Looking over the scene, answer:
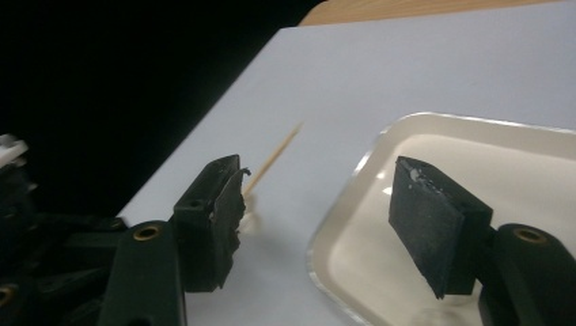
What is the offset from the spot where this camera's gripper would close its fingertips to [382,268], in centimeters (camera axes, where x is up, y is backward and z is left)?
(-6.2, -7.9, -5.3)

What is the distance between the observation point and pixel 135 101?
0.75 meters

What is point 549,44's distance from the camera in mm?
222

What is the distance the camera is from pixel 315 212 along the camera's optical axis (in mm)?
248

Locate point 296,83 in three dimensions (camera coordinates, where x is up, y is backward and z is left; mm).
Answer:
(103, -383, -12)

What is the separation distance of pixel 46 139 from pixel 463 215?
0.87 metres

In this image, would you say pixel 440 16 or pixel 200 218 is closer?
pixel 200 218

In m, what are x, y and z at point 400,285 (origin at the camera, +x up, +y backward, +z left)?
(-0.076, -0.180, -0.069)

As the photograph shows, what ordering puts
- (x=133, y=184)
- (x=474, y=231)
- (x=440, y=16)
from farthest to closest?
(x=133, y=184) > (x=440, y=16) > (x=474, y=231)

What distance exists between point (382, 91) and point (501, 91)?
0.323ft

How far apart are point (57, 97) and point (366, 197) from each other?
761 mm

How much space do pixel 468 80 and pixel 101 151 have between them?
80.7 cm

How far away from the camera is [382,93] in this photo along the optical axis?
28.9 cm

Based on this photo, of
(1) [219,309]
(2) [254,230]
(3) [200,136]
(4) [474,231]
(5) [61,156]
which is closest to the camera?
(4) [474,231]

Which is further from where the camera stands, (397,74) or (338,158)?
(397,74)

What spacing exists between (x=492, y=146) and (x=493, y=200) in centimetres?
4.1

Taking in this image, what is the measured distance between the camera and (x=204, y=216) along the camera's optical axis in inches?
2.73

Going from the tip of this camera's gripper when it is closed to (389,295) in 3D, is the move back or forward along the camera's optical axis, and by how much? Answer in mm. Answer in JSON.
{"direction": "forward", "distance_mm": 68}

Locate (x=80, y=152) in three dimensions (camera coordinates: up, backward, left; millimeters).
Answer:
(25, -730, 515)

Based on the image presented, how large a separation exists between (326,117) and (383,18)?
0.617 ft

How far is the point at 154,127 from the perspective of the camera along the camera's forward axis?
2.588 feet

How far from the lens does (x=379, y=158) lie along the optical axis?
0.23m

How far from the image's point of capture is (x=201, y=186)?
0.264 ft

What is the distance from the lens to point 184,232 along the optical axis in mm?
71

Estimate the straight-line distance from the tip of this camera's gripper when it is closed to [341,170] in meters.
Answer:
0.15

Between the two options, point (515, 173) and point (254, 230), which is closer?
point (515, 173)

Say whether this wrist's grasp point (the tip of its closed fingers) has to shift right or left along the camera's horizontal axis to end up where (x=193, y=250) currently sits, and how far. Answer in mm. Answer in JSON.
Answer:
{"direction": "left", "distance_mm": 32}
